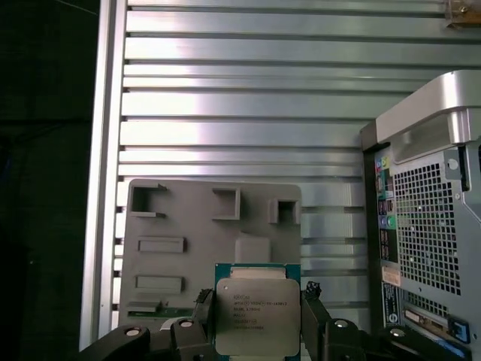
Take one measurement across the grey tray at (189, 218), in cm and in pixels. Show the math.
Actual size ≈ 21.8 cm
Edge pixels: (123, 252), (300, 257)
Size in pixels = sqrt((300 - 123)^2 + (257 - 252)^2) = 177 px
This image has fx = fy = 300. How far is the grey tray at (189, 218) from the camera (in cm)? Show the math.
Depth = focal length * actual size / size in pixels = 300 * 21.8 / 177 = 36.9 cm
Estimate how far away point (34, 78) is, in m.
1.251
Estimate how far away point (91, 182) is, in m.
0.379
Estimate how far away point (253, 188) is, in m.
0.380
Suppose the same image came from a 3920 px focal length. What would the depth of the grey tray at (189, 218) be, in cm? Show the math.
Depth = focal length * actual size / size in pixels = 3920 * 21.8 / 177 = 482.8 cm
